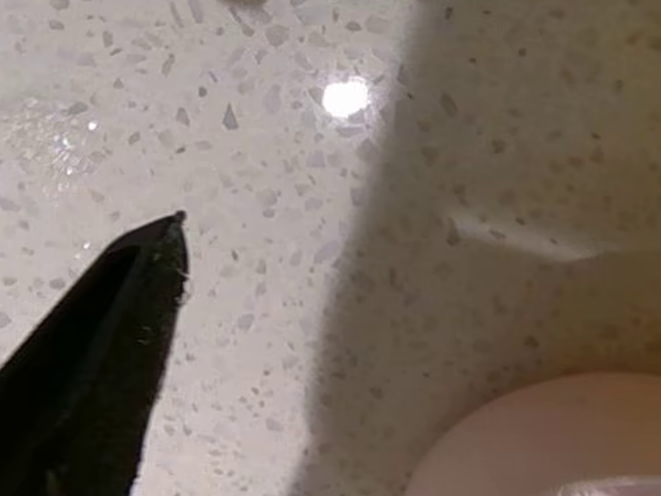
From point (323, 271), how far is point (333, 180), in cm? The distance is about 2.3 centimetres.
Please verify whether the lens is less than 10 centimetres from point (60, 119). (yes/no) no
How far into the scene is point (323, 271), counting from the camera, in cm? It's about 19.7 centimetres away.
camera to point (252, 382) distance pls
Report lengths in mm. Estimated at 215 millimetres.
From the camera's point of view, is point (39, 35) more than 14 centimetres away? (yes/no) yes
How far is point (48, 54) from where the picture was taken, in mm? I'd say 175 millimetres.
